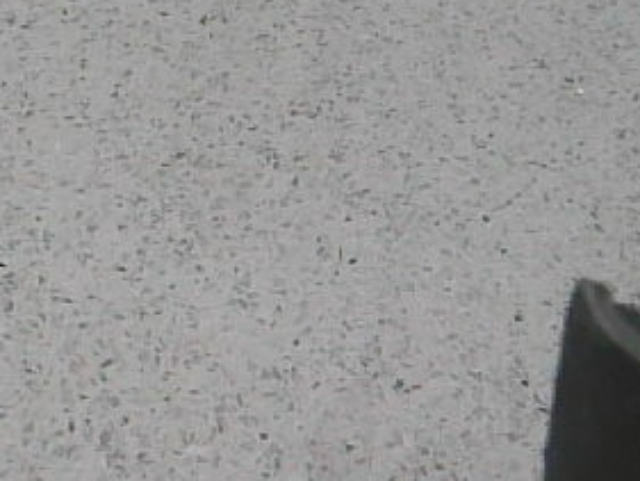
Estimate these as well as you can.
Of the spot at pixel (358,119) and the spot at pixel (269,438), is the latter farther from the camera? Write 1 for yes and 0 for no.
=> 0
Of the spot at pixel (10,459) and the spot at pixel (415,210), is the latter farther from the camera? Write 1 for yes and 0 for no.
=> 1
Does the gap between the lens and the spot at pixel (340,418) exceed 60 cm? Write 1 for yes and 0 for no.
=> 0
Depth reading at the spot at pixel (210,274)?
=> 31.7 cm
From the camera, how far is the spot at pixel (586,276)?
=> 32.8 cm
